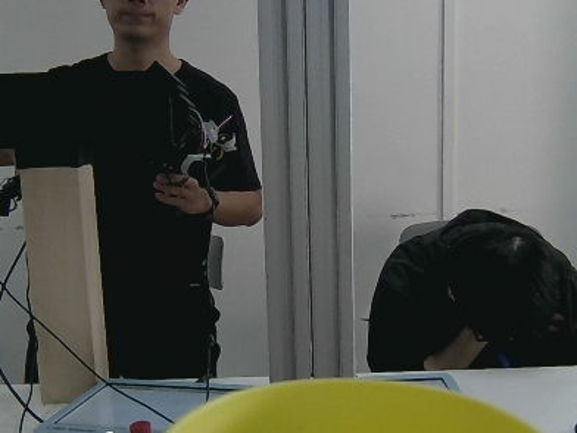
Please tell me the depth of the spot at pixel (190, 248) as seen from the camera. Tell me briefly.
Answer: 1.49 m, roughly.
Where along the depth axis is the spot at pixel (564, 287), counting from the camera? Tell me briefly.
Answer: Depth: 1.36 m.
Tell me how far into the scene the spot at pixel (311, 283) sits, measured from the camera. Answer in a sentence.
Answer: I'd say 0.48 m.
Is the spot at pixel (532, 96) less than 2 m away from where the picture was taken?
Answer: No.
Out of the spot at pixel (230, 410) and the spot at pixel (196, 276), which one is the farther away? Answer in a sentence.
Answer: The spot at pixel (196, 276) is further away.
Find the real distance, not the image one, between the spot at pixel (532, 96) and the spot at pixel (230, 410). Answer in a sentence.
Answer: I'd say 2.48 m.
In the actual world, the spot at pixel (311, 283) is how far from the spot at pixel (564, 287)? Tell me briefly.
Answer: Around 1.04 m, point to point.
